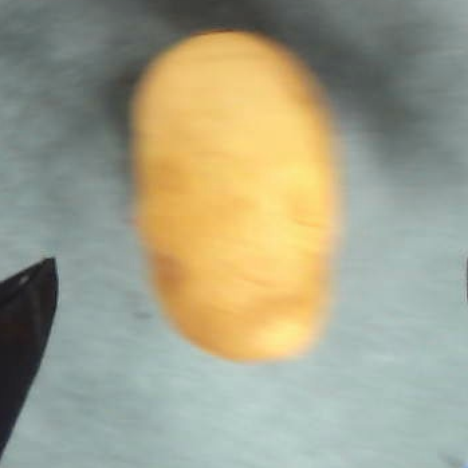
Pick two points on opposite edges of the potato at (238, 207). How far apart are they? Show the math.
Actual size ≈ 8.7 cm
Edge pixels: (229, 31), (246, 361)
Size in pixels = sqrt((246 - 229)^2 + (361 - 31)^2) = 330 px
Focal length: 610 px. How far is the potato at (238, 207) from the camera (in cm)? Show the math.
Depth = focal length * actual size / size in pixels = 610 * 8.7 / 330 = 16.1 cm
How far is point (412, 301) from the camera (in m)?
0.211
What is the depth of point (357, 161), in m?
0.208
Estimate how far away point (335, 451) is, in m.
0.216
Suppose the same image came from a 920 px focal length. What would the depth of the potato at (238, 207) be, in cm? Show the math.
Depth = focal length * actual size / size in pixels = 920 * 8.7 / 330 = 24.3 cm
